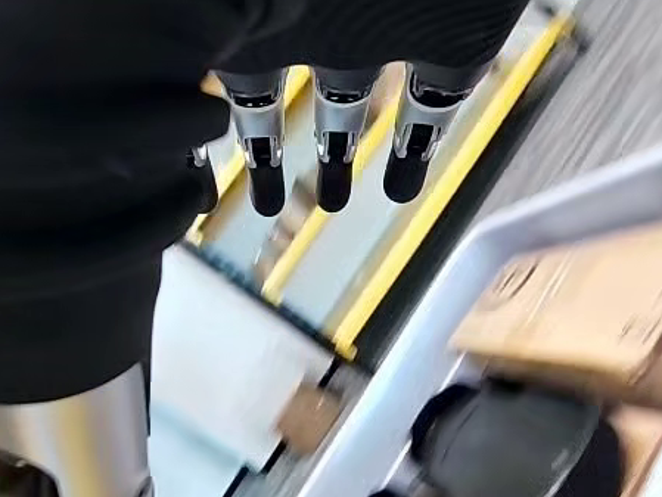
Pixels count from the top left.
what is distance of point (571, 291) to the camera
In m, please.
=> 0.421
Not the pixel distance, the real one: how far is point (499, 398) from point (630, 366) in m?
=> 0.142
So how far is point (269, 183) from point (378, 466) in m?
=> 0.411
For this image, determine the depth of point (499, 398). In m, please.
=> 0.432
